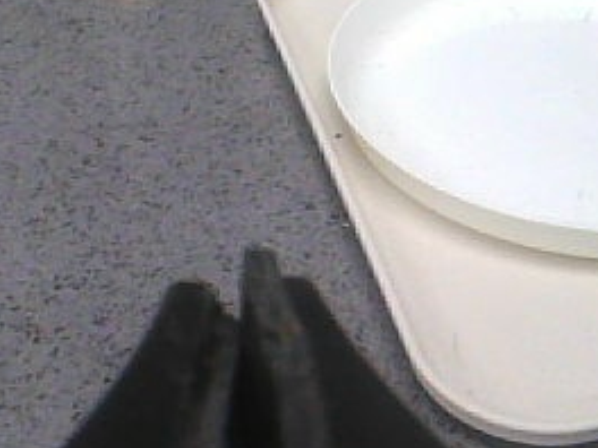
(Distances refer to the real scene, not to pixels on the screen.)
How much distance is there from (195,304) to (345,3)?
0.380 metres

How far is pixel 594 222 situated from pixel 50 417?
0.586ft

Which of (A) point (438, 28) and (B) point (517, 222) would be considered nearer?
(B) point (517, 222)

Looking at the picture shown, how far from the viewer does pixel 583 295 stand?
34.3cm

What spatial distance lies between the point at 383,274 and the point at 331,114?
0.097 metres

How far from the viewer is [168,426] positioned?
0.089 metres

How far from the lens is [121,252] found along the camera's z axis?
1.194 ft

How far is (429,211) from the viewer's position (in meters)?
0.373

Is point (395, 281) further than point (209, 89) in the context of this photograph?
No

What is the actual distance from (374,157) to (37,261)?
0.118 m

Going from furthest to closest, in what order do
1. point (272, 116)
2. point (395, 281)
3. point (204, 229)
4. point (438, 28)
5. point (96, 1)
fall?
point (96, 1) → point (438, 28) → point (272, 116) → point (204, 229) → point (395, 281)

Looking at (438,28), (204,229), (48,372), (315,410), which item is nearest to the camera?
(315,410)

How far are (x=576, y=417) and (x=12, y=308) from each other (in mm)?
168

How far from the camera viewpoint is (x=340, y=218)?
0.374 meters

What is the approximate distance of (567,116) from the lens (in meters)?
0.407

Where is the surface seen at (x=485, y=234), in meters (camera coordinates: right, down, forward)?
(0.060, 0.003, 0.363)

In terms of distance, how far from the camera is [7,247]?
1.204 ft

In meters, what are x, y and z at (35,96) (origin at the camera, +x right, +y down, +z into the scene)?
(-0.105, -0.051, 0.434)

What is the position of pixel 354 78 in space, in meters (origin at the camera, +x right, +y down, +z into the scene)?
(0.021, -0.055, 0.419)

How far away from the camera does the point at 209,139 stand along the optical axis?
409 mm

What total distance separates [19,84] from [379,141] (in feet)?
0.493

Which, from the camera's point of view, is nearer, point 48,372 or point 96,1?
point 48,372

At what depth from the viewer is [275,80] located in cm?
43.8
